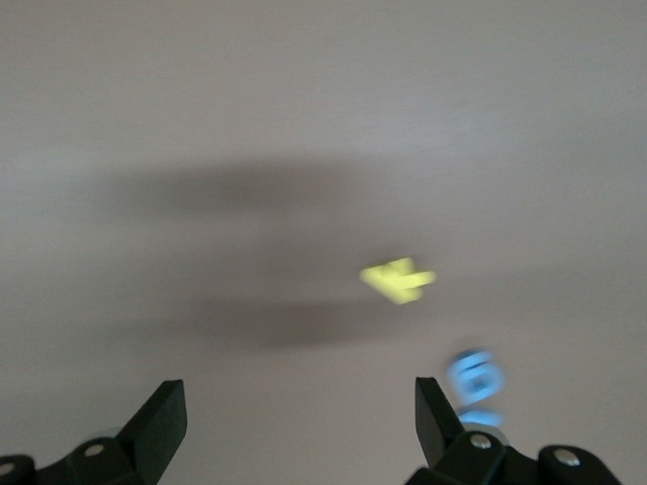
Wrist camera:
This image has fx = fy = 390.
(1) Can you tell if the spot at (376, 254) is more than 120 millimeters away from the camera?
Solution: Yes
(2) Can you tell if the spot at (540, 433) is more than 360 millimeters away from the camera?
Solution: No
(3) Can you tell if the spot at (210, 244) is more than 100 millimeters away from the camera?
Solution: Yes
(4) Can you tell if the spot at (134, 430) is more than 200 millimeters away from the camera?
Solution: No
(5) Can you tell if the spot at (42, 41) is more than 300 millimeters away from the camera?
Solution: No
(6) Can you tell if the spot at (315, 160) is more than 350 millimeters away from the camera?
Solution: No
